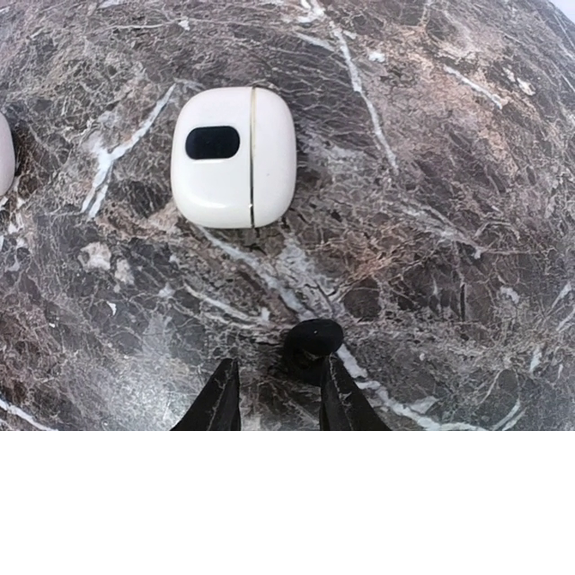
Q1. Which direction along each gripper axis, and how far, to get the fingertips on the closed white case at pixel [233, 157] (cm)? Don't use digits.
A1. two centimetres to the left / six centimetres up / three centimetres forward

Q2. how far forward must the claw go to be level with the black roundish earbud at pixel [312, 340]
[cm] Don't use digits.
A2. two centimetres

